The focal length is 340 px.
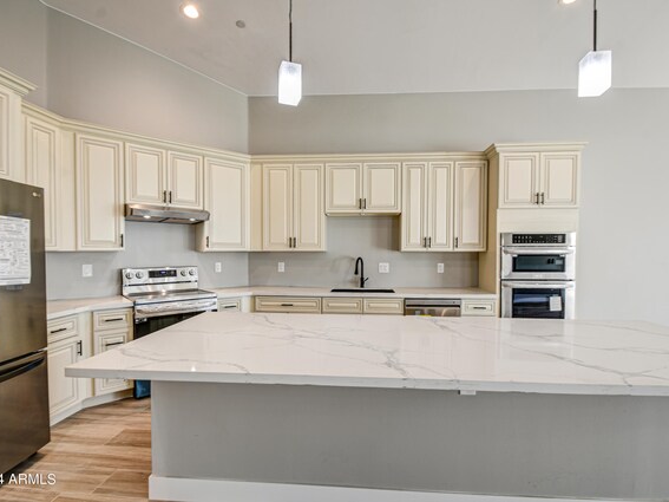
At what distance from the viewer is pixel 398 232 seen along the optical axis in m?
3.96

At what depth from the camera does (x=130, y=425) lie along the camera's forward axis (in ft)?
8.50

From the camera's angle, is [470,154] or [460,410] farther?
[470,154]

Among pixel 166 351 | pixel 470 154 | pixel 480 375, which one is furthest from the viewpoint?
pixel 470 154

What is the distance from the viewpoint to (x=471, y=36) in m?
3.02

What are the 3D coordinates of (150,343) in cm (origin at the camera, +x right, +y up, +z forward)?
(-85, -43, 161)

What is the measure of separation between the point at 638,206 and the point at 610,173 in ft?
1.56

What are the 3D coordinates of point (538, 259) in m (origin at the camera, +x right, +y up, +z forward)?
(1.98, -0.08, 3.20)

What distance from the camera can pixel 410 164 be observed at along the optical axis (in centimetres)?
365

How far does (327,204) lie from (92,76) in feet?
8.05

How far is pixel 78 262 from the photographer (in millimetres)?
3136

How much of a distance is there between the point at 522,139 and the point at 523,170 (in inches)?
29.5

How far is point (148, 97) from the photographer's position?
11.5 feet

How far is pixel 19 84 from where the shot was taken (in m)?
2.17

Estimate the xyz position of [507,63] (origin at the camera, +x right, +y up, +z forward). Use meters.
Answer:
(1.75, 1.89, 3.34)

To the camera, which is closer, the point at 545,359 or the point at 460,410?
the point at 545,359

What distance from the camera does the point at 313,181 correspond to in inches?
149

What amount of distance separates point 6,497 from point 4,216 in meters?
1.52

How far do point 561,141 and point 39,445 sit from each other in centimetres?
503

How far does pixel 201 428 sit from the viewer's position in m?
1.71

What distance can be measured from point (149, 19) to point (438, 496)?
4099 millimetres

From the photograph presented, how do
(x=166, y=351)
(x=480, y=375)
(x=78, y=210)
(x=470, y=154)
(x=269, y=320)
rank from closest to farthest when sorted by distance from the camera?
(x=480, y=375) → (x=166, y=351) → (x=269, y=320) → (x=78, y=210) → (x=470, y=154)

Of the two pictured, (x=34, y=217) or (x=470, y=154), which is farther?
(x=470, y=154)
